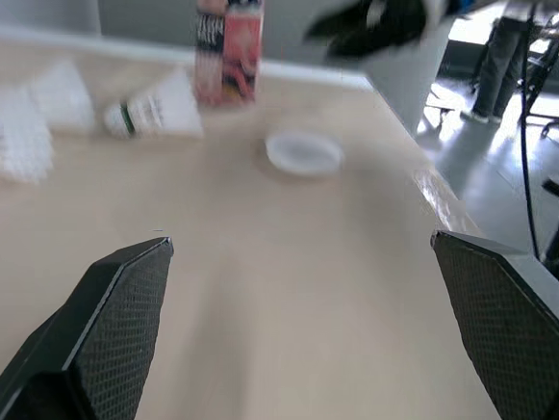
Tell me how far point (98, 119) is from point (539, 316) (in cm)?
35.3

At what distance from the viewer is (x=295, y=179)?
0.30 meters

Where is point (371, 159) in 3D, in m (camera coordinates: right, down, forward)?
(0.085, -0.047, 0.351)

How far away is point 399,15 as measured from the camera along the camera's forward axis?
1.077 ft

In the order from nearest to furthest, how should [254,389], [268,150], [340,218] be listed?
[254,389] → [340,218] → [268,150]

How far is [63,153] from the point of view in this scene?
0.28m

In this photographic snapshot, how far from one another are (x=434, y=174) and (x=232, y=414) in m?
0.28

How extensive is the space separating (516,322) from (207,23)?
401 mm

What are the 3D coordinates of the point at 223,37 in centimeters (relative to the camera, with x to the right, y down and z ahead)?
(-5.8, -17.8, 39.0)

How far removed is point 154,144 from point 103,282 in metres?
0.27

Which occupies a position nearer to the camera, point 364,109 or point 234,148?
point 234,148

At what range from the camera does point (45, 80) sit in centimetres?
31.7

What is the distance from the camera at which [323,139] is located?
1.211 ft

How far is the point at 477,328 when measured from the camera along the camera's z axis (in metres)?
0.08

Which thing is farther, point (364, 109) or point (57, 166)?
point (364, 109)

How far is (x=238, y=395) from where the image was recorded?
14.6cm

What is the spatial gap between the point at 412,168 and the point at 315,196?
0.12 metres

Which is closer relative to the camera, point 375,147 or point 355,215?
point 355,215

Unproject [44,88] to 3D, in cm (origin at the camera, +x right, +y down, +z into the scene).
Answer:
(-19.3, -10.0, 31.0)

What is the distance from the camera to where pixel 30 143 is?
0.25 m

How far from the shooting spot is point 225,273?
0.666ft

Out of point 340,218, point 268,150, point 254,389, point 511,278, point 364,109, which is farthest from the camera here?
point 364,109

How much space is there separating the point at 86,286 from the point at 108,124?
0.945 ft
